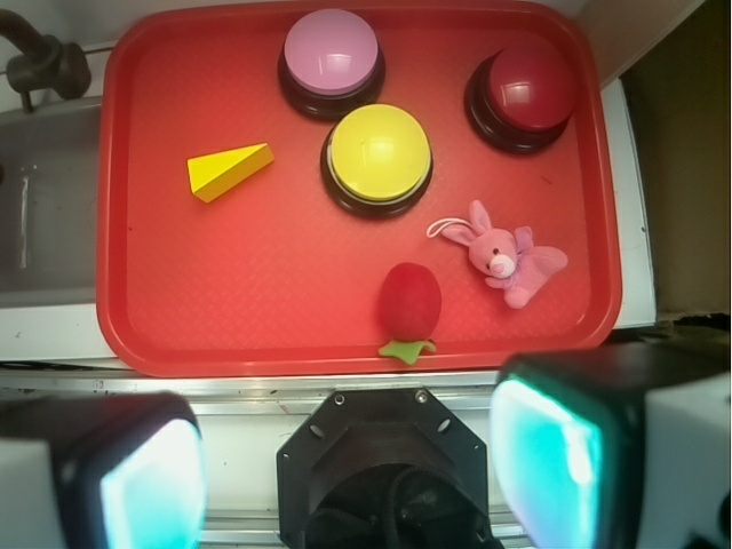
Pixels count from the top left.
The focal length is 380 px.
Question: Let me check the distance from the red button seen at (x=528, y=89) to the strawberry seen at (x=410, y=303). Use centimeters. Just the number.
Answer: 18.6

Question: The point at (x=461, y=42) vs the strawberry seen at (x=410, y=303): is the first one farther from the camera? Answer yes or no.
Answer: yes

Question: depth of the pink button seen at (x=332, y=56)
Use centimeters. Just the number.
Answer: 27.0

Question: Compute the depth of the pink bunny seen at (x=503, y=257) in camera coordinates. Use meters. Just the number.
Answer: 0.262

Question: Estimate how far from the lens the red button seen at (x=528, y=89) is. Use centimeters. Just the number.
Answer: 27.5

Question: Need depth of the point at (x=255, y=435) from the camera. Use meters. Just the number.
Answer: 0.283

